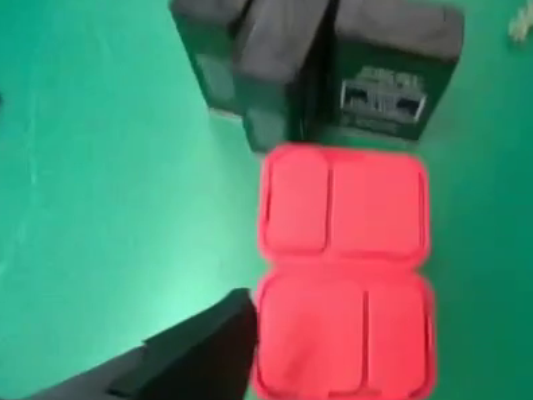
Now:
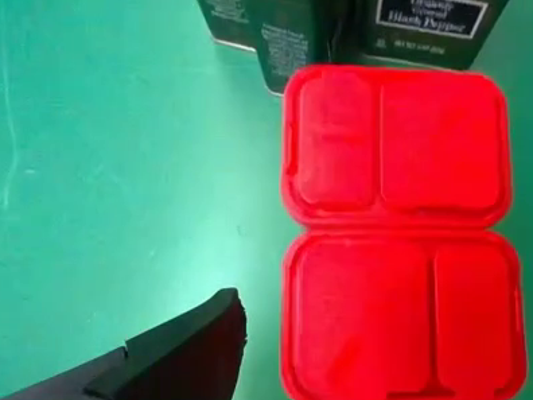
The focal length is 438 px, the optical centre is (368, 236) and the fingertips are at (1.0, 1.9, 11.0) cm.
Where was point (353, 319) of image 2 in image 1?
[306, 335]
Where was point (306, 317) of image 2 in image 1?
[270, 333]
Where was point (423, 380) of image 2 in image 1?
[356, 382]
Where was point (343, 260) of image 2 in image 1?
[301, 291]
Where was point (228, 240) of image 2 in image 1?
[211, 269]
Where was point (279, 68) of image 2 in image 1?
[260, 136]
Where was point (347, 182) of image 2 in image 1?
[306, 234]
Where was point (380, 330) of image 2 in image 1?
[325, 344]
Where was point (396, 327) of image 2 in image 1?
[337, 342]
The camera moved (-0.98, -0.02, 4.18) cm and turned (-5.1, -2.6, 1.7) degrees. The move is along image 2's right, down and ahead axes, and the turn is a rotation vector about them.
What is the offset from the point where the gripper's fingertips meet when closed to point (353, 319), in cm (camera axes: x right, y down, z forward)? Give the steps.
In image 1: (306, 335)
Lens distortion: small
With the camera's turn undone = (306, 335) rotated by (5.1, 2.6, -1.7) degrees = (329, 296)
Shift in x = 329 - 353 = -24 px
Pixels from centre = 329 - 368 = -39 px
Depth = (focal length × move right - pixels from centre × move ahead) / shift = (438 × (-0.98) - (-39) × 4.18) / (-24) = (-429.24 - (-163.02)) / (-24) = -266.22 / (-24) = 11.1 cm
Right of the camera = (x - centre x) × depth / focal length = (353 - 368) × 11.1 / 438 = -0.4 cm
Down from the camera = (y - centre y) × depth / focal length = (319 - 236) × 11.1 / 438 = 2.1 cm
From the fingertips = (right, down, depth) - fingertips = (-0.4, 2.1, 11.1) - (1.0, 1.9, 11.0) = (-1.4, 0.2, 0.1) cm
Between the fingers? yes
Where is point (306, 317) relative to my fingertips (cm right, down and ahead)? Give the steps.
In image 1: (270, 333)
Lens distortion: small
With the camera's turn undone = (270, 333) rotated by (5.1, 2.6, -1.7) degrees = (294, 295)
Shift in y = 295 - 317 = -22 px
Pixels from centre = 295 - 236 = 59 px
Depth = (focal length × move down - pixels from centre × move ahead) / shift = (438 × (-0.02) - 59 × 4.18) / (-22) = (-8.76 - 246.62) / (-22) = -255.38 / (-22) = 11.6 cm
Right of the camera = (x - centre x) × depth / focal length = (306 - 368) × 11.6 / 438 = -1.6 cm
Down from the camera = (y - centre y) × depth / focal length = (317 - 236) × 11.6 / 438 = 2.1 cm
From the fingertips = (right, down, depth) - fingertips = (-1.6, 2.1, 11.6) - (1.0, 1.9, 11.0) = (-2.6, 0.2, 0.6) cm
Between the fingers? maybe
